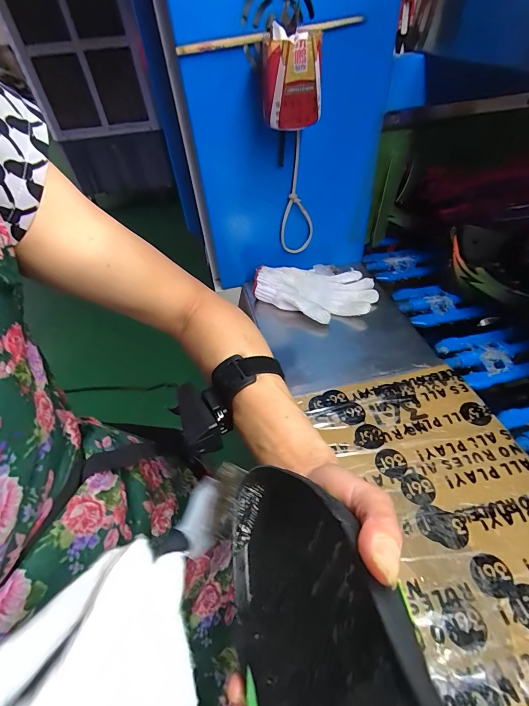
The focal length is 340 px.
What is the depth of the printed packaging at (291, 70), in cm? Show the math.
Edge pixels: (276, 22), (275, 130)
Real size ≈ 13.0 cm
Size in pixels = √((276 - 275)² + (130 - 22)²) = 108 px
Depth = focal length × real size / size in pixels = 340 × 13.0 / 108 = 40.9 cm
